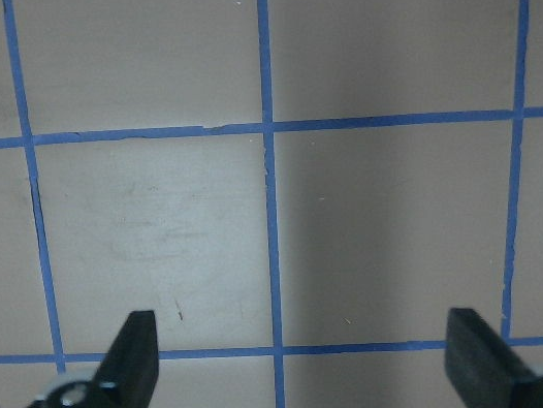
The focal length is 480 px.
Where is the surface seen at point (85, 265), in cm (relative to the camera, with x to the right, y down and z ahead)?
(-19.4, 6.4, 50.0)

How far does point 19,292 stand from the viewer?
0.508 meters

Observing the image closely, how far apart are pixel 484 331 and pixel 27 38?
47.3 centimetres

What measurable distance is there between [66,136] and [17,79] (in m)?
0.070

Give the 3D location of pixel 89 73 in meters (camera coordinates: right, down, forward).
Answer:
(-0.174, -0.124, 0.458)

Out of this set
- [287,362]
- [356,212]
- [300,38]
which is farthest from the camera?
[287,362]

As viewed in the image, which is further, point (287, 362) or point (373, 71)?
point (287, 362)

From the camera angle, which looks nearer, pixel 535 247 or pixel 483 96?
pixel 483 96

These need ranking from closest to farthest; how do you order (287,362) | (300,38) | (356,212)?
1. (300,38)
2. (356,212)
3. (287,362)

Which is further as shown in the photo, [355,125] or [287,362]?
[287,362]

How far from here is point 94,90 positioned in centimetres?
46.1

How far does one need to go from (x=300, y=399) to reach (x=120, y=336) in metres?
0.447

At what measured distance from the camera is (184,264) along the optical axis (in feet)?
1.636

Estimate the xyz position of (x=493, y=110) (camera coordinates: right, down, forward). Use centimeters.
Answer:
(21.2, -8.9, 46.1)

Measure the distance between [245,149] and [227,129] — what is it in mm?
25

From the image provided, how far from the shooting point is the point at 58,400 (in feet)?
0.315

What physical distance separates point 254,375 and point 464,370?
0.424 m

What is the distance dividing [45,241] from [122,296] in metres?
0.097

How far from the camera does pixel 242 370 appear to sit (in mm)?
523

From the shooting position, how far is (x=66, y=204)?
1.595 feet

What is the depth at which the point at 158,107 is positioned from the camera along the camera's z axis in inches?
18.28

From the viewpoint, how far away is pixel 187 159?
0.475 metres

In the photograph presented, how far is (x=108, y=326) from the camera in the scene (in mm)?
515
